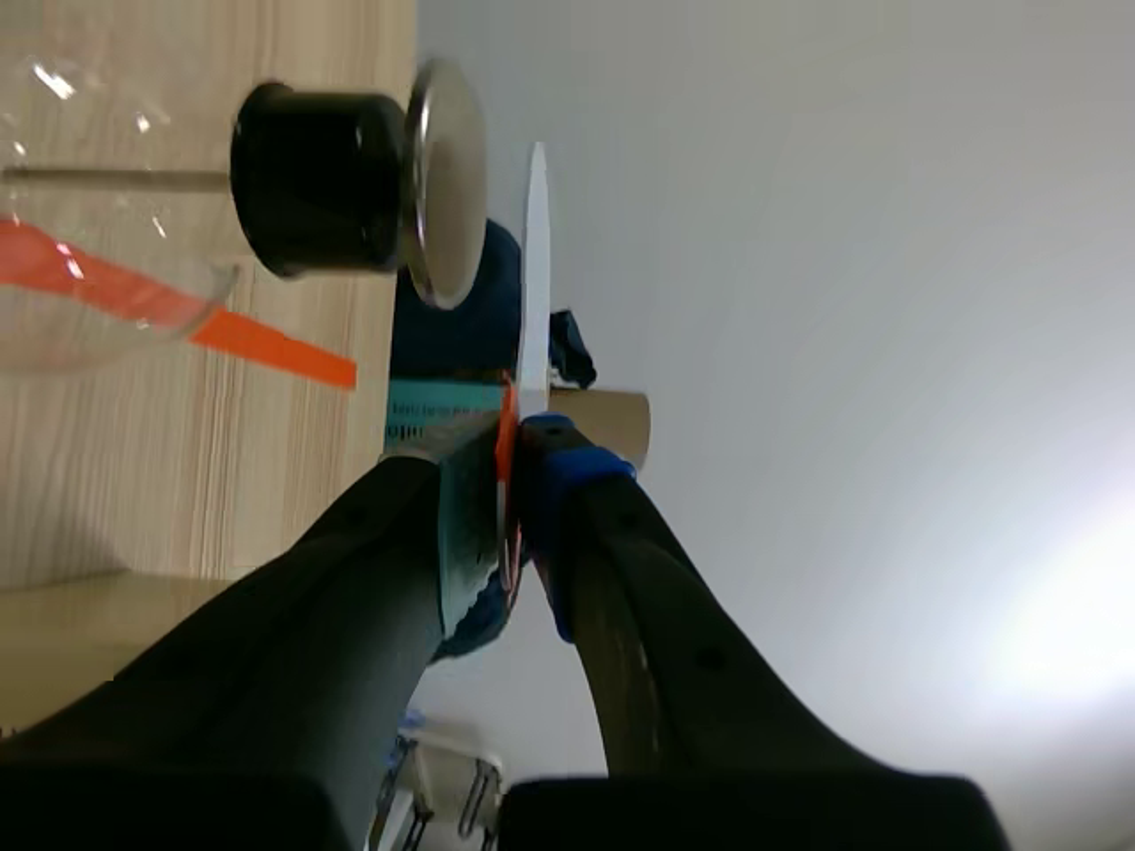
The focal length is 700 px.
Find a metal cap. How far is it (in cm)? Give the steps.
Pixel: (446, 179)
Edge pixels: (440, 307), (451, 61)
Size in pixels = √((451 - 440)² + (307 - 61)²) = 246 px
Physical size ≈ 4.6 cm
Depth = focal length × physical size / size in pixels = 700 × 4.6 / 246 = 13.1 cm
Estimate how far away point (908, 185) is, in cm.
94.2
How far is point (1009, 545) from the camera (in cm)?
129.1
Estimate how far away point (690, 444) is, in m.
1.234
